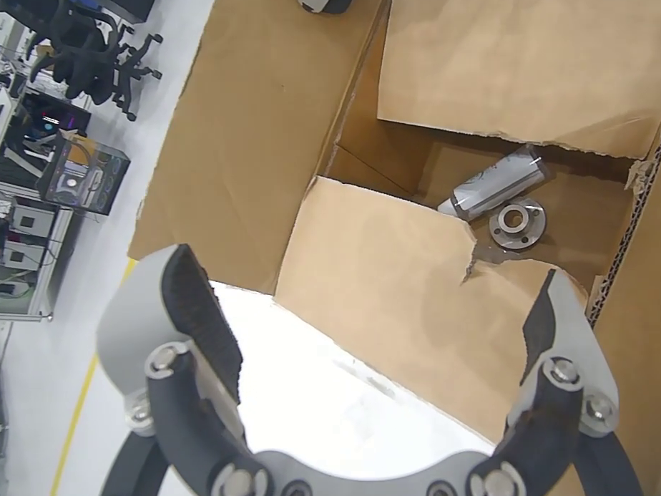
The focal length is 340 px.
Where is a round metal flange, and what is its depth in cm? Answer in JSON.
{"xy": [517, 225], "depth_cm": 35.7}
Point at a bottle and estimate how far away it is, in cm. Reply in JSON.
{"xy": [520, 170], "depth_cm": 32.7}
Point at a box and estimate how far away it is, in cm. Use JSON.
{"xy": [660, 84], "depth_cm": 19.0}
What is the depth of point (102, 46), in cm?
233.1
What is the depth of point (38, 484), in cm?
255.1
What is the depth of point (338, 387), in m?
0.45
